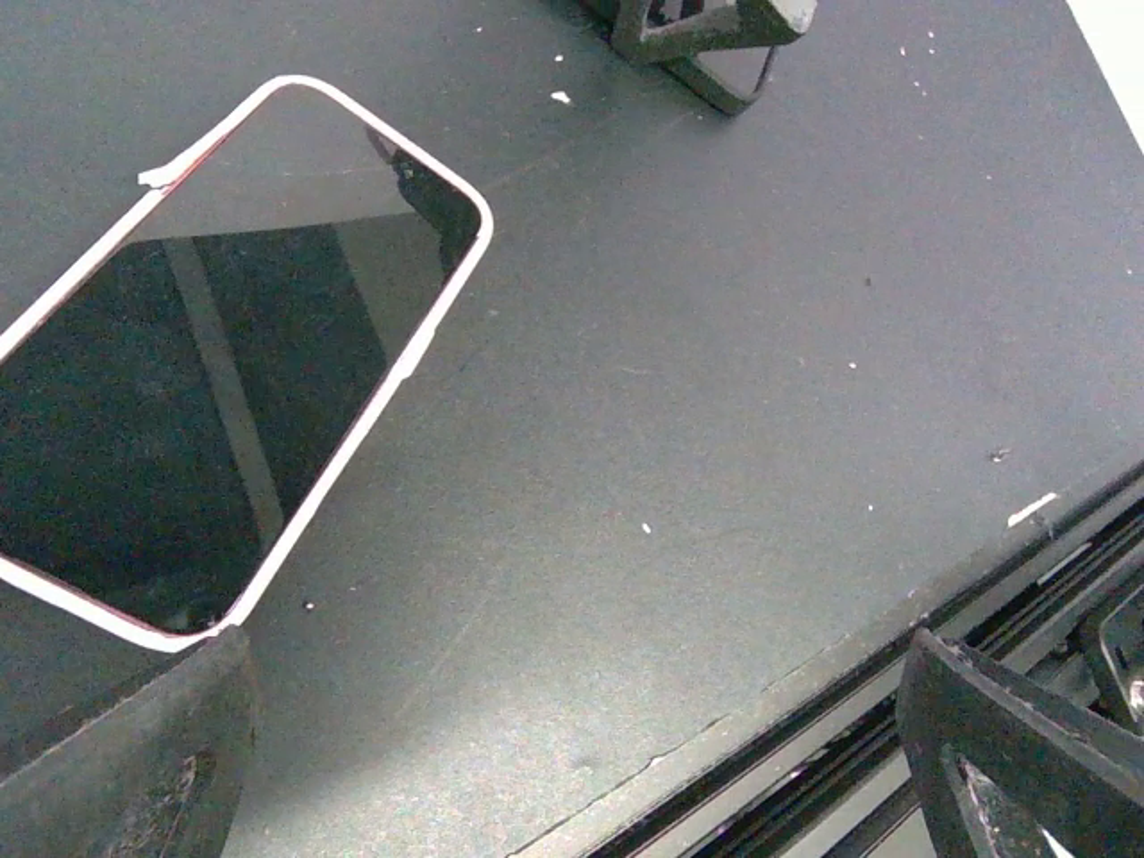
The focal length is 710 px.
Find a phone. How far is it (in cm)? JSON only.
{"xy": [197, 379], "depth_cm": 16.6}
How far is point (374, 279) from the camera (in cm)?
19.4
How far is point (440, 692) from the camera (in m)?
0.182
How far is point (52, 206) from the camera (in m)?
0.170
